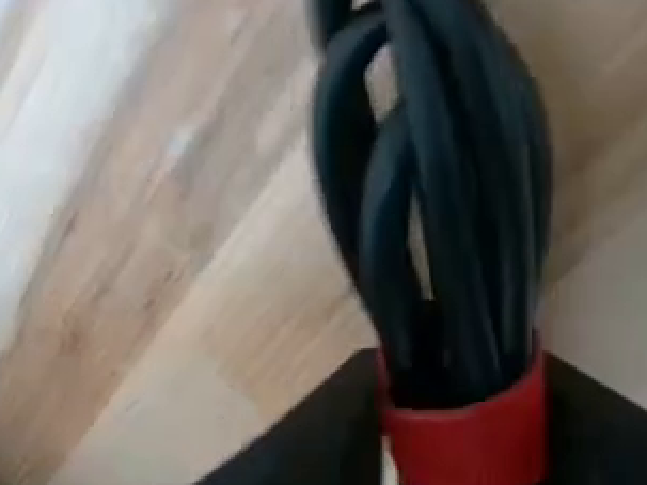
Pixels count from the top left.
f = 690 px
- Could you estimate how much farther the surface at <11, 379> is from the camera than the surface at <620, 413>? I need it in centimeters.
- 7.3 centimeters.
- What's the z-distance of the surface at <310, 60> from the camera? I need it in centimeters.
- 10.3 centimeters.
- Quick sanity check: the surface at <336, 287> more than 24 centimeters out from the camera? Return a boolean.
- False
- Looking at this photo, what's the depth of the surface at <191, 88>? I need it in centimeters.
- 11.2 centimeters.
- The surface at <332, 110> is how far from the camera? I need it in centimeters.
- 8.4 centimeters.
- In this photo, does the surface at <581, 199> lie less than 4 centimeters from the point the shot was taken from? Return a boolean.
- False
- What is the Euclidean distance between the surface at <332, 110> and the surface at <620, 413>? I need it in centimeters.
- 5.0 centimeters.
